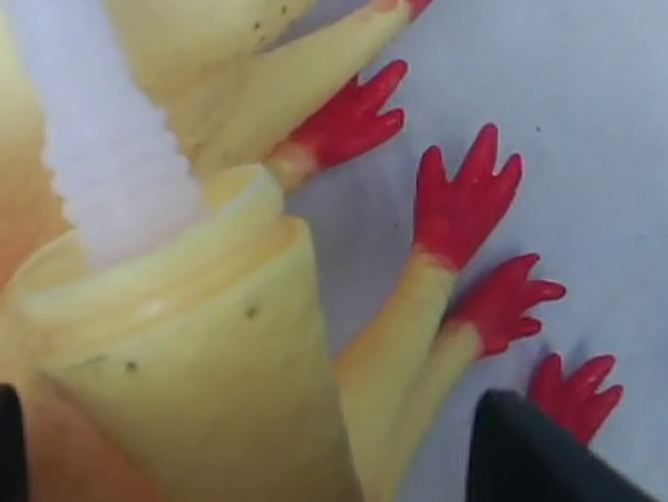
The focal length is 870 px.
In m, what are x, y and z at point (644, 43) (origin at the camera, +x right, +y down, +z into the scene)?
(0.121, -0.082, 0.357)

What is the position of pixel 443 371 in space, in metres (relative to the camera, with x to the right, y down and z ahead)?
(0.031, 0.034, 0.252)

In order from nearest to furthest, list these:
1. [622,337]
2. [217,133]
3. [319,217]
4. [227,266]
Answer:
1. [227,266]
2. [217,133]
3. [319,217]
4. [622,337]

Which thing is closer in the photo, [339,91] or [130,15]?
[130,15]

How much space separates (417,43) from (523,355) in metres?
0.107

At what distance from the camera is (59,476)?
0.131 m

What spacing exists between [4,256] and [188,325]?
0.246ft

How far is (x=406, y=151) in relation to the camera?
279mm

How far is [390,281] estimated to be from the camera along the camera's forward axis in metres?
0.268

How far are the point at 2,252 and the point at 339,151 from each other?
10.6 centimetres

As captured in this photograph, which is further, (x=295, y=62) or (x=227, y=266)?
(x=295, y=62)

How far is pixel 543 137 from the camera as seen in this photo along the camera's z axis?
1.036ft

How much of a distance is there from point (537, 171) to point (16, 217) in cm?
20.8

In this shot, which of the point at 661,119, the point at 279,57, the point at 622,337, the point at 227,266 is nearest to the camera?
the point at 227,266

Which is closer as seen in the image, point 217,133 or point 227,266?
point 227,266

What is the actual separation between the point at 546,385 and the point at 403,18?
0.410 feet

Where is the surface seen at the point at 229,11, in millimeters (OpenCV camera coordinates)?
(-17, -40, 143)

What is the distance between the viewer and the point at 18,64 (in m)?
0.126

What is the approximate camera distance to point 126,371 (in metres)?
0.098

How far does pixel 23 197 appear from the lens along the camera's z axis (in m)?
0.142

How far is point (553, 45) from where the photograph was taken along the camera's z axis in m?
0.326

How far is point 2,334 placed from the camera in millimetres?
143

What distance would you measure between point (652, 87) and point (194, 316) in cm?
30.2
